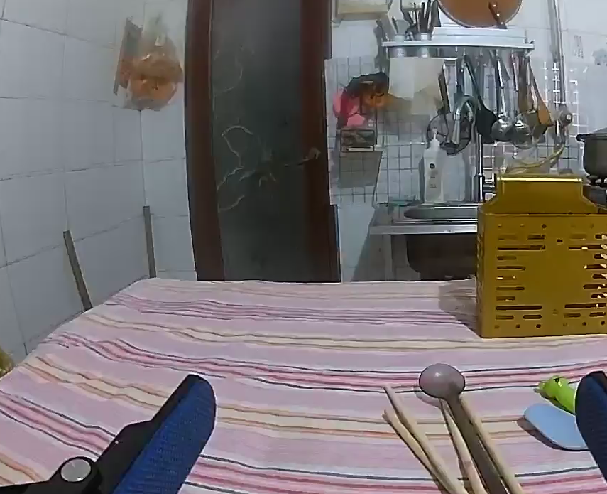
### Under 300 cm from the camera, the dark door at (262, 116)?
yes

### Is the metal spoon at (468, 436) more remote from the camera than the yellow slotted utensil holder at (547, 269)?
no

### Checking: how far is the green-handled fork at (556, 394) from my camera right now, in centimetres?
27.5 cm.

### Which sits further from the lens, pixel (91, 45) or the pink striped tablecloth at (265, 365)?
My answer is pixel (91, 45).

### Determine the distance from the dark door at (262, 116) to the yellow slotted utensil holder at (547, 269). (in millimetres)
They're about 1578 mm apart.

